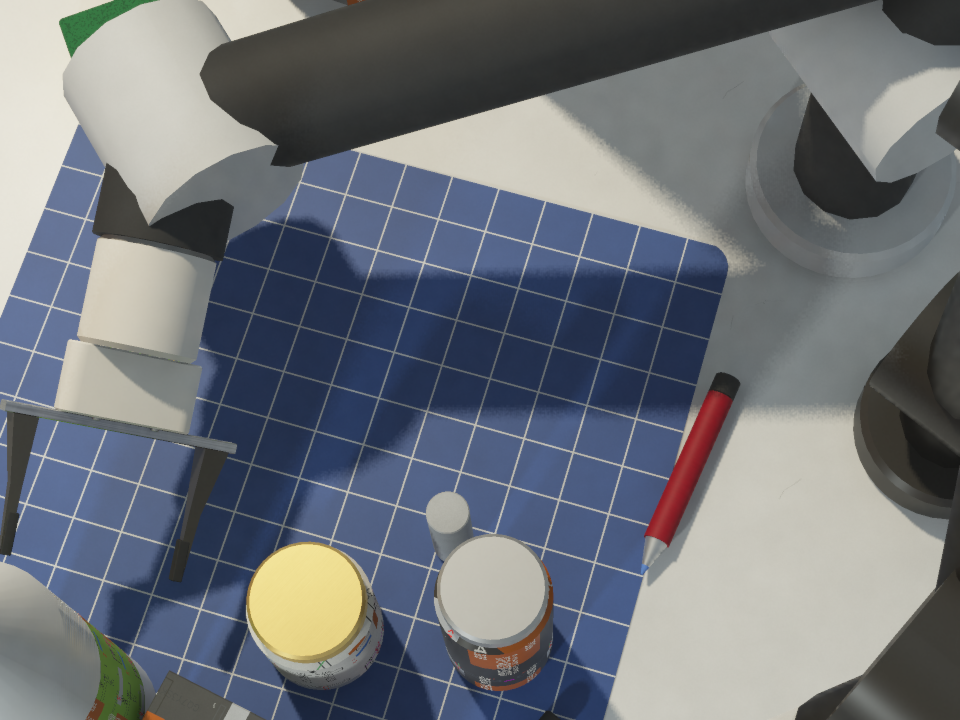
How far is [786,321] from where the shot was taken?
1202 millimetres

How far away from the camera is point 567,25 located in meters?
0.988

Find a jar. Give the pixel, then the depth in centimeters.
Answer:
(495, 611), 99.7 centimeters

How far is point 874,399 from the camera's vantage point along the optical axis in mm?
1147

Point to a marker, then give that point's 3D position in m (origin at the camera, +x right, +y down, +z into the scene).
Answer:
(689, 467), at (0.128, 0.066, 1.155)

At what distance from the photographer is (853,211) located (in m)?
1.173

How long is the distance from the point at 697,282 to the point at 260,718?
39.3cm

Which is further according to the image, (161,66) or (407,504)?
(407,504)

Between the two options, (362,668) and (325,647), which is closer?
(325,647)

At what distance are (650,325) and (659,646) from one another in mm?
205

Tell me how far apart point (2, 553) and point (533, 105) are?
1.502 feet

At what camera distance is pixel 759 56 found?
1262mm

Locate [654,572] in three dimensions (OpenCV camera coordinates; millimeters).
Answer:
(106, 129, 1153)

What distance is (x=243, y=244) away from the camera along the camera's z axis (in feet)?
4.037

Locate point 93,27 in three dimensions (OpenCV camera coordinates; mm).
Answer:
(-256, -220, 1254)

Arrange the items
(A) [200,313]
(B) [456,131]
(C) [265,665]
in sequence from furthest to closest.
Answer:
(B) [456,131] > (C) [265,665] > (A) [200,313]

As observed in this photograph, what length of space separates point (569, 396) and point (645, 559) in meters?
0.117

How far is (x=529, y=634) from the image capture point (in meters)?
1.010

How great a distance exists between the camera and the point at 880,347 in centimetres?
119.4
